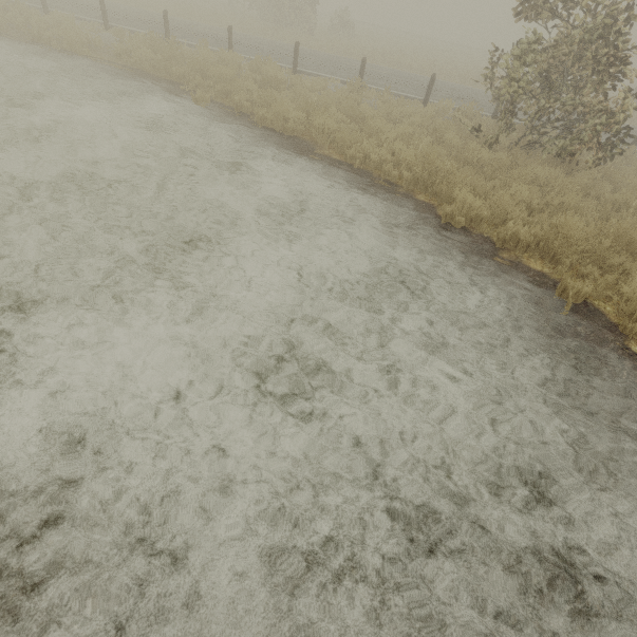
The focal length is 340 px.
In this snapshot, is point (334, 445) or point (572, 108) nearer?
point (334, 445)

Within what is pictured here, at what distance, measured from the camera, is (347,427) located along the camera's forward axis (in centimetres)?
313

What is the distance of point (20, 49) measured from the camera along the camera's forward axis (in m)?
10.2

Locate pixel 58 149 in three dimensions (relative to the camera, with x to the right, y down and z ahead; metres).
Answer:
(-4.74, -3.09, 6.15)

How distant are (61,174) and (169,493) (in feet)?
18.6

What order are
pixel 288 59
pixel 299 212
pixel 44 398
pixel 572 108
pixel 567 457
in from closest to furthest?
pixel 44 398 < pixel 567 457 < pixel 299 212 < pixel 572 108 < pixel 288 59

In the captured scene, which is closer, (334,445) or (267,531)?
(267,531)

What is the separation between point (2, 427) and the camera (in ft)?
8.80

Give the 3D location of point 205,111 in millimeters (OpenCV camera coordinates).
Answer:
(-2945, -5407, 8758)

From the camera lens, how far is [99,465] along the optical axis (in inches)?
102

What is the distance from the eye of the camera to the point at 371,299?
447cm

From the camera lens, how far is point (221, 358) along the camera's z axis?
347 cm

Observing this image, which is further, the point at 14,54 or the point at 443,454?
the point at 14,54

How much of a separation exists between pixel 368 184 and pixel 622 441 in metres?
5.74

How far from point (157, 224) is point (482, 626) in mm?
5562

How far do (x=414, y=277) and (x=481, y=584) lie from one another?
3556 mm

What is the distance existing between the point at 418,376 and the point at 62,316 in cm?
382

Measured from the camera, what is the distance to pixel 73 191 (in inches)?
207

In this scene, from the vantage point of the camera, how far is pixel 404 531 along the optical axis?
8.47ft

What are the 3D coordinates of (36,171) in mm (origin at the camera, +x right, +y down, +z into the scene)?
(-4599, -2399, 5505)

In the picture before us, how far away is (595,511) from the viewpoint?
288 cm

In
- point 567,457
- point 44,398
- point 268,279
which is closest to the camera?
point 44,398

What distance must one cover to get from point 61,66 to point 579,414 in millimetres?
14472
